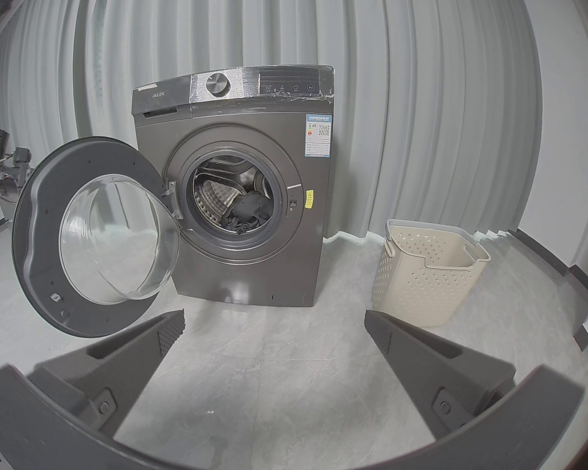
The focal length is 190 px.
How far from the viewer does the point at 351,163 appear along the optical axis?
110.6cm

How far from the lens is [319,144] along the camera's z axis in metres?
0.477

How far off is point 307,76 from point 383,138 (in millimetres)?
795

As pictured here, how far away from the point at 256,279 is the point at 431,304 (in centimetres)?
66.8

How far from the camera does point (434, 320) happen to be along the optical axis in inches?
26.45

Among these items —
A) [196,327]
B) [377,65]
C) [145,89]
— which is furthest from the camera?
[377,65]

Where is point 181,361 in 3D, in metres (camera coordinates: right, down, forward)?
(-0.368, 0.448, 0.539)

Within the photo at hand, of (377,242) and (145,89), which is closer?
(145,89)

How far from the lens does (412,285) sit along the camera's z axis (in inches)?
24.10

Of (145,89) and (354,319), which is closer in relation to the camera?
(145,89)

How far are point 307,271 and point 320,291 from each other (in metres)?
0.261

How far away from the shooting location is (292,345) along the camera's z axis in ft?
2.155

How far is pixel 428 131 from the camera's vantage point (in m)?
0.958

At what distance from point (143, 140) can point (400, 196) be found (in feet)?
4.498

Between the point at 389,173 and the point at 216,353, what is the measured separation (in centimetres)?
127.0

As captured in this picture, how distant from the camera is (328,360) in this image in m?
0.608

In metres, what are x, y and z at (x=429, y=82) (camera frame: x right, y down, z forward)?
(0.828, -0.851, 0.808)

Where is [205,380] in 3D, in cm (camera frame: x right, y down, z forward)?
(-26.5, 47.3, 50.3)

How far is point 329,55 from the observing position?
76.0cm

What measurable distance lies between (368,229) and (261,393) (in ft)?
3.707

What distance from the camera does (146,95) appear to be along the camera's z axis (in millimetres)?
373

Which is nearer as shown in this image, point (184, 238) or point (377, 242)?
point (184, 238)

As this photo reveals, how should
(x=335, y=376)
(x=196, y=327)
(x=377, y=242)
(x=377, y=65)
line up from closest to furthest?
1. (x=335, y=376)
2. (x=196, y=327)
3. (x=377, y=65)
4. (x=377, y=242)
